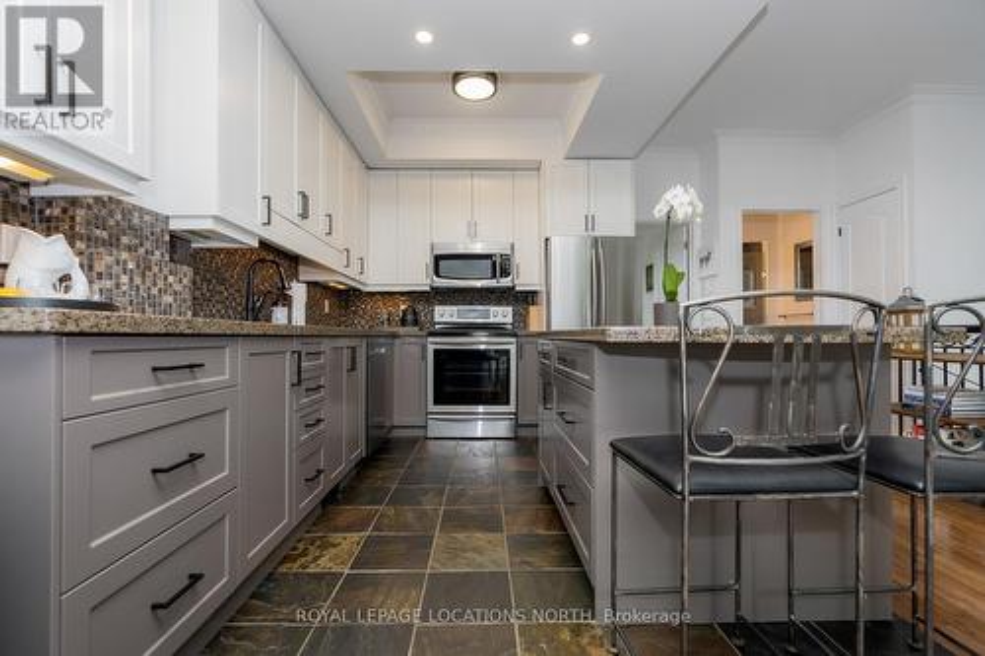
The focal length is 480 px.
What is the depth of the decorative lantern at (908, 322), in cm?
124.0
